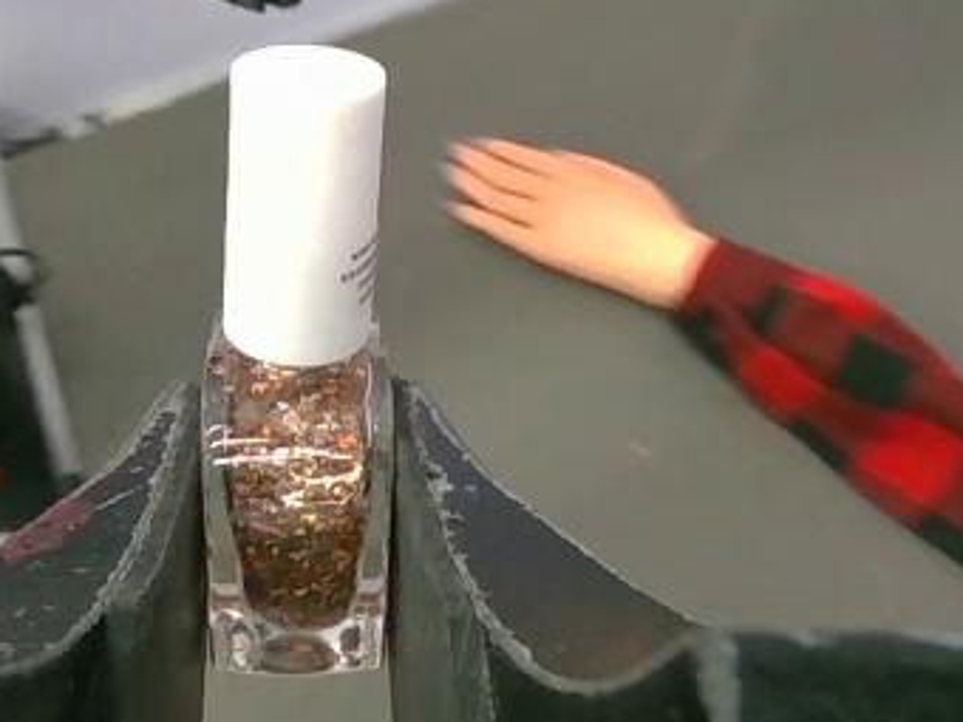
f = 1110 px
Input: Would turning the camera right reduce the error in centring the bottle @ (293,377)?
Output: no
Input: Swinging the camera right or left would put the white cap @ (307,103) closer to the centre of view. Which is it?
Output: left
